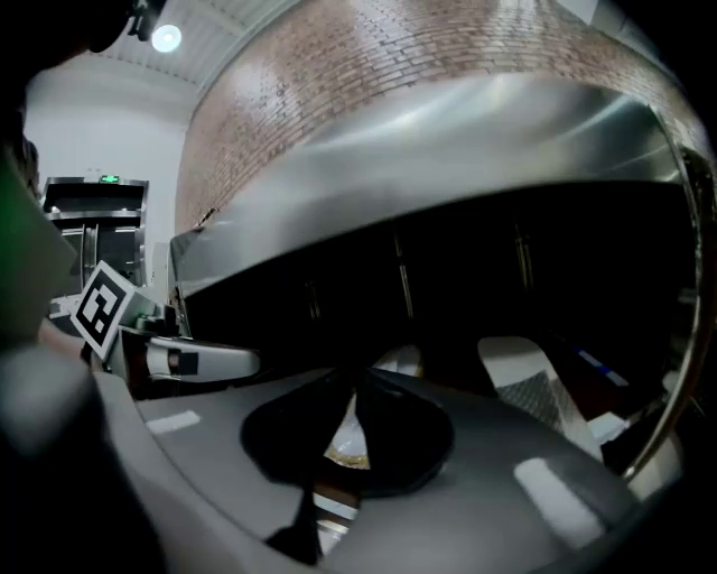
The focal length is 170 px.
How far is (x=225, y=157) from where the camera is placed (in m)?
1.064

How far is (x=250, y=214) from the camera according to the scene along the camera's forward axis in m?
0.136

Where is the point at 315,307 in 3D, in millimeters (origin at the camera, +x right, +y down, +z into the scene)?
(-154, 102, 655)

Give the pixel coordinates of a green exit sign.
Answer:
(109, 177)

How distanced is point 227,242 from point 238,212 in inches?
1.29

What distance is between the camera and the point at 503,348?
236 millimetres

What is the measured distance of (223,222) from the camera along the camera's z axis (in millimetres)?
145

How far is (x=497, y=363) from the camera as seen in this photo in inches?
8.07

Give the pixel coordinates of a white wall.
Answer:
[101,113]

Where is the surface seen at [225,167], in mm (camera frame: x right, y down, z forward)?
(-1084, -965, 1062)

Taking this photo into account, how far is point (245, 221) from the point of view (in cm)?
13.9

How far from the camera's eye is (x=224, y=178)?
1.074 m

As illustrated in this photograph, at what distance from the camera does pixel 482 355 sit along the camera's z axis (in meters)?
0.241
